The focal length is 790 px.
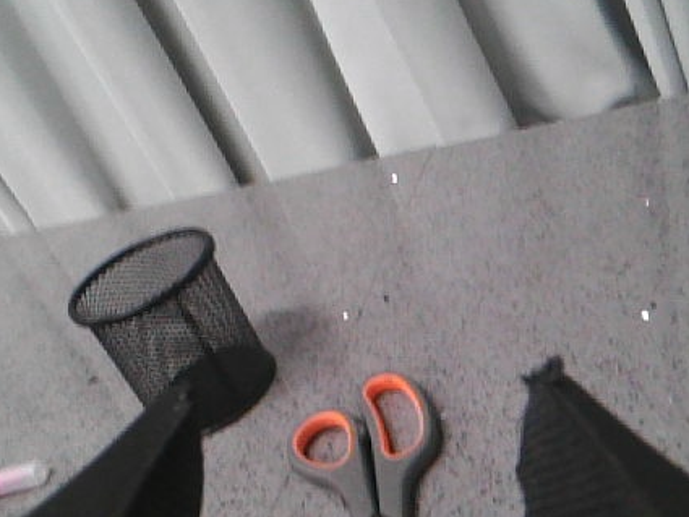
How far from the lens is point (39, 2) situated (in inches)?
29.17

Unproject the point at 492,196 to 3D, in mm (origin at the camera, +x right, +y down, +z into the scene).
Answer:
(107, -45, 572)

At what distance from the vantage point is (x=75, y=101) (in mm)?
810

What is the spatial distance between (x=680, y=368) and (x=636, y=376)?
0.02 meters

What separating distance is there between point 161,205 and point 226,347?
39.2 cm

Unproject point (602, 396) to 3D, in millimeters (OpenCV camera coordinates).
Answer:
(121, 65, 375)

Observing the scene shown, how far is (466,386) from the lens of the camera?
419 mm

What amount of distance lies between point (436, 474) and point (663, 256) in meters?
0.18

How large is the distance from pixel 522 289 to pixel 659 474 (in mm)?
390

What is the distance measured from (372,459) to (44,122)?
0.58 m

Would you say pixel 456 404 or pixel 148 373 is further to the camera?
pixel 148 373

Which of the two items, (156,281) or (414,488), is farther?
(156,281)

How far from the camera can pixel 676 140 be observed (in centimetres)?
53.6

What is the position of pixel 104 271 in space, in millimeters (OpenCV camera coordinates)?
(-145, 8, 487)

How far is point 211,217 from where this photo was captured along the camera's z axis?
29.17 inches

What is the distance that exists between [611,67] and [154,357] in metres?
0.42

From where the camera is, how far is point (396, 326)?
19.16 inches

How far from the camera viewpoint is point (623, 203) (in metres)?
0.50

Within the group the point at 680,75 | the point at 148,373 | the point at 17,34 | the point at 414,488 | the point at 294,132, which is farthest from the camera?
the point at 17,34

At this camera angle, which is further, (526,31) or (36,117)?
(36,117)

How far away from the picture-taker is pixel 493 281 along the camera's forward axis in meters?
0.48

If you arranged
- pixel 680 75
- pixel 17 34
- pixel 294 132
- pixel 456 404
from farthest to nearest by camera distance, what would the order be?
pixel 17 34, pixel 294 132, pixel 680 75, pixel 456 404

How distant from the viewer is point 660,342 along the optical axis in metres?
0.39
